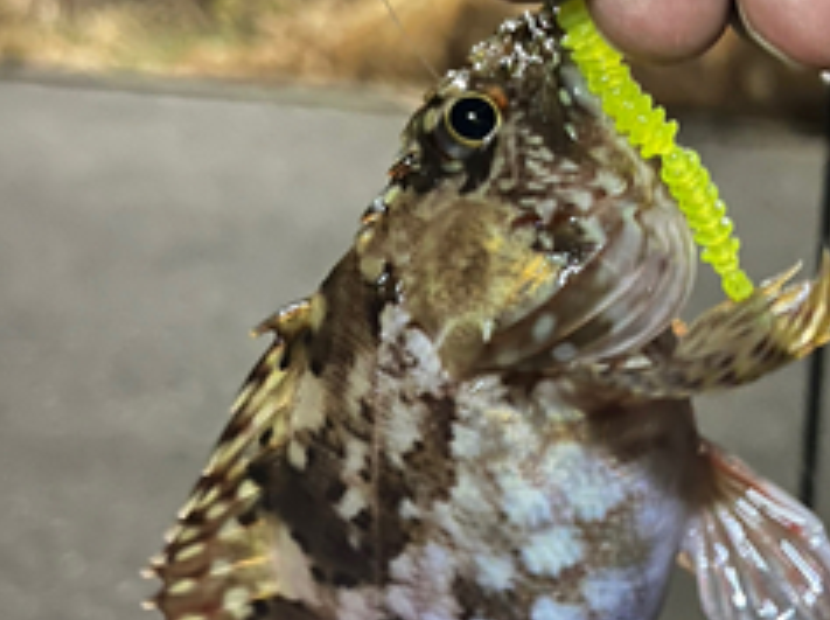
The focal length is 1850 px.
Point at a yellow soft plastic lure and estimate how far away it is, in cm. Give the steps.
Location: (656, 145)
Edges: (562, 1), (751, 292)
Apparent size = √((751 - 562)² + (292 - 1)²) = 347 px
True size ≈ 3.6 cm
Distance = focal length · true size / apparent size = 1850 · 3.6 / 347 = 19.2 cm
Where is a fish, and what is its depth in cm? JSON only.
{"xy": [488, 471], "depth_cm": 20.6}
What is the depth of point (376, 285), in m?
0.204
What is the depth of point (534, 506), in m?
0.206
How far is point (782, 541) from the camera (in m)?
0.211
